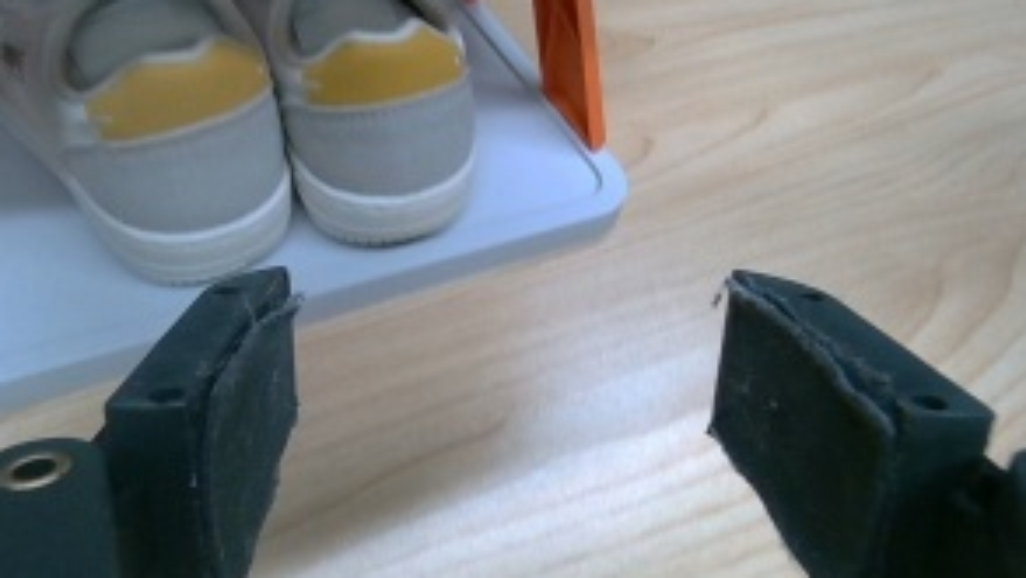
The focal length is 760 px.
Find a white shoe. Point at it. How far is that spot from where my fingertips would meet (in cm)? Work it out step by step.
Where the fingertips would meet: pixel (499, 331), depth ≈ 11.4 cm
White shoe: pixel (110, 40), depth ≈ 20.7 cm
Forward = object depth - fingertip depth = 20.7 - 11.4 = 9.3 cm
Right of the fingertips ≈ -9.8 cm
Down from the fingertips ≈ -7.3 cm
Distance = √(forward² + right² + down²) = √(9.3² + (-9.8)² + (-7.3)²) = 15.4 cm
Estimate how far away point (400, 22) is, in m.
0.21
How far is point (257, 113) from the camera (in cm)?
20.6
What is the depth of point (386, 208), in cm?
23.0
